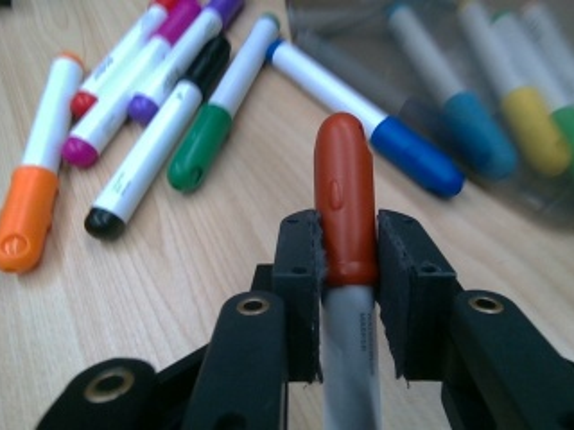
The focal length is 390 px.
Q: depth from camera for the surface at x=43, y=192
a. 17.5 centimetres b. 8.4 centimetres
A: a
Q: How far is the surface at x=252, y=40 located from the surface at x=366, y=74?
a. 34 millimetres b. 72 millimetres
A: b
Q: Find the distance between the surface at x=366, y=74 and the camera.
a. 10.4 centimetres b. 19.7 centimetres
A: b
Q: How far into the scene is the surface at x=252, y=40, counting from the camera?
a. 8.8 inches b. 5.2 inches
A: a
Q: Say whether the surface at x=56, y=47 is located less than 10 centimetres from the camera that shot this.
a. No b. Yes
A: a
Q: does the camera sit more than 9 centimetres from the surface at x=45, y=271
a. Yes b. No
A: a
